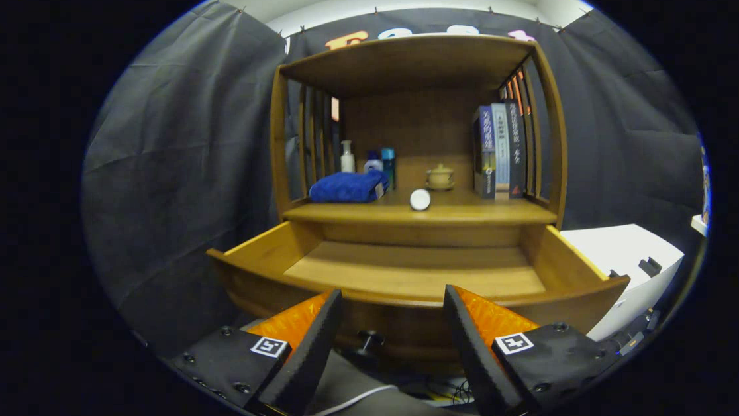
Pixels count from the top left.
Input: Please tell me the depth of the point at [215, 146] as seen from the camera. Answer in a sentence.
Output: In this image, the depth of the point at [215, 146] is roughly 25.1 inches.
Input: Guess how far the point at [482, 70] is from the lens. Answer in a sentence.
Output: Looking through the camera, the point at [482, 70] is about 12.6 inches away.
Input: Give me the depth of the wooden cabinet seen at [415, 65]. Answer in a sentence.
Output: From where the picture was taken, the wooden cabinet seen at [415, 65] is about 13.5 inches away.
